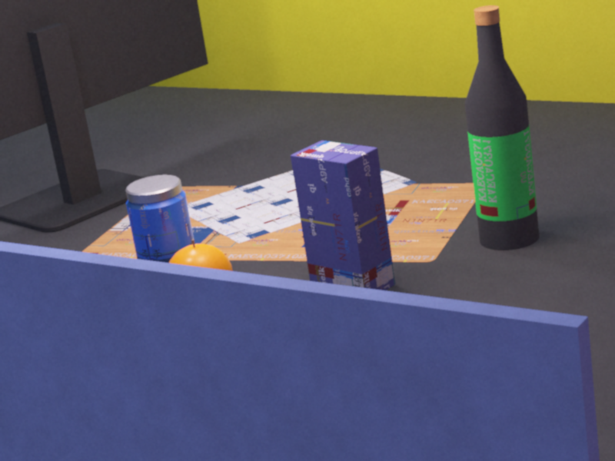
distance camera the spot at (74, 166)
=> Close to 2.15m.
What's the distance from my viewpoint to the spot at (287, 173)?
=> Its depth is about 2.19m.
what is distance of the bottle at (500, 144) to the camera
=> I'd say 1.73m.
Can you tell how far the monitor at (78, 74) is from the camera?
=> It's about 2.16m away.
